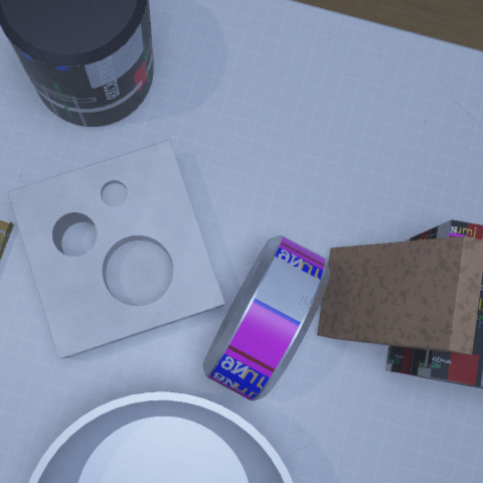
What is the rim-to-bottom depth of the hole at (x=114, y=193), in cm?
0.9 centimetres
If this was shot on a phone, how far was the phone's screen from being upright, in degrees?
81°
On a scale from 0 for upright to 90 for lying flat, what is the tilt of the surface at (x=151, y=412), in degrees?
20°
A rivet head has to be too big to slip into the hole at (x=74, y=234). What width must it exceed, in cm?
2.5 centimetres
